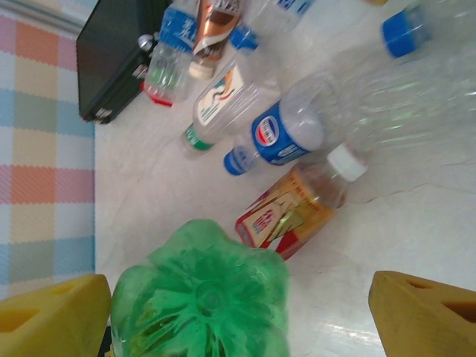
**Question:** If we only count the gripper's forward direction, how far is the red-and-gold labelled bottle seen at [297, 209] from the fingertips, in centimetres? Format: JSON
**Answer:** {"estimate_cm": 13.9}

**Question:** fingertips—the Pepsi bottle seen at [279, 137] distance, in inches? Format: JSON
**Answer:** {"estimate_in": 7.3}

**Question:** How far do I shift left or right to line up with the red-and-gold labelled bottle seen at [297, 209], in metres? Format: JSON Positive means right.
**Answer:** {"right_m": 0.050}

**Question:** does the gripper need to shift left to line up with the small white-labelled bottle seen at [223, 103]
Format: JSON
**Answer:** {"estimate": true}

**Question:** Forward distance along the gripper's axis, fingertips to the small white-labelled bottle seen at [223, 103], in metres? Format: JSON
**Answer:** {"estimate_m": 0.242}

